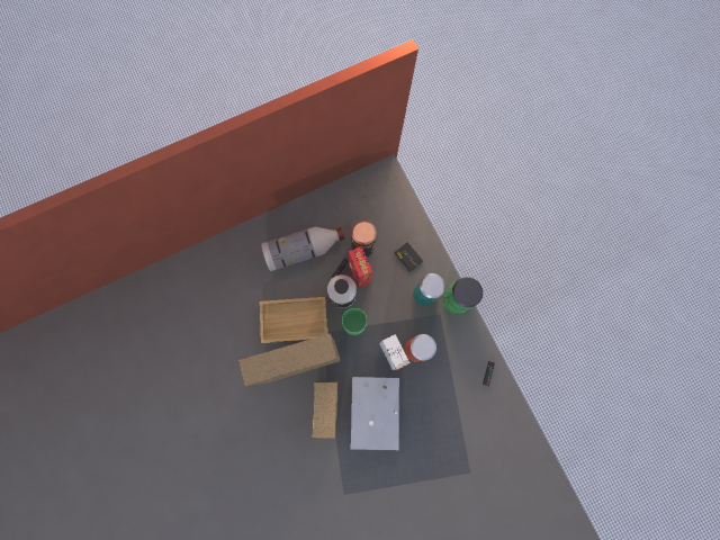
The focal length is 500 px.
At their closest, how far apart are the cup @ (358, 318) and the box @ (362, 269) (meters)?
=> 0.06
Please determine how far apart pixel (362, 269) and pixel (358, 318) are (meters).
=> 0.17
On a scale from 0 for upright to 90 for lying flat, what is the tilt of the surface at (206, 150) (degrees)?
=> 0
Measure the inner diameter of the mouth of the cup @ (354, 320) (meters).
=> 0.05
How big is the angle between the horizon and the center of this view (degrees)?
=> 79
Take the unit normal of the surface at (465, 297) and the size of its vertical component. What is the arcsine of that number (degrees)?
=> 89
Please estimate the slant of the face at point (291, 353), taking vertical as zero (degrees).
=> 90
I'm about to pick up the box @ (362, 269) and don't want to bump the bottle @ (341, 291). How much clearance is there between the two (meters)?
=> 0.01
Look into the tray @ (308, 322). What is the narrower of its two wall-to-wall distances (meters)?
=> 0.08
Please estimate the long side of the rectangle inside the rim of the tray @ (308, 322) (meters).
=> 0.14
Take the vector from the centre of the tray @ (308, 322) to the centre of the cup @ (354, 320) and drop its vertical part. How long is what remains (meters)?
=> 0.14
